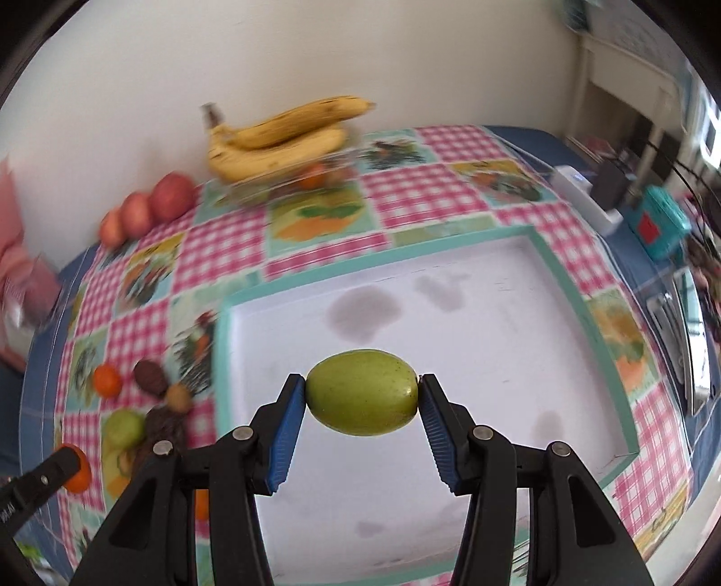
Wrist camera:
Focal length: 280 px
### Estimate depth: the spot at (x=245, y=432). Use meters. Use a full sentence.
The camera sees the spot at (x=245, y=432) at a depth of 0.074 m.

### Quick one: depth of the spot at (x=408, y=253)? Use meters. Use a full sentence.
The distance from the camera to the spot at (x=408, y=253) is 0.219 m.

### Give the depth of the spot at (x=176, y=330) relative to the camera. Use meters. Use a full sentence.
Along the camera's viewing axis, the spot at (x=176, y=330) is 0.237 m out.

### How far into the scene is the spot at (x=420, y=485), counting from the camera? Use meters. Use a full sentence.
The range from the camera to the spot at (x=420, y=485) is 0.151 m.

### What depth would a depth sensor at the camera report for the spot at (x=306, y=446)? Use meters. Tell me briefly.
The spot at (x=306, y=446) is at a depth of 0.173 m.

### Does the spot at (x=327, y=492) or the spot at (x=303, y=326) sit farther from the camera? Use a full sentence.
Between the spot at (x=303, y=326) and the spot at (x=327, y=492), the one that lies farther from the camera is the spot at (x=303, y=326).

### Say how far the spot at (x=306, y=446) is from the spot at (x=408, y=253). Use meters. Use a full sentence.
The vector from the spot at (x=306, y=446) to the spot at (x=408, y=253) has a length of 0.167 m.

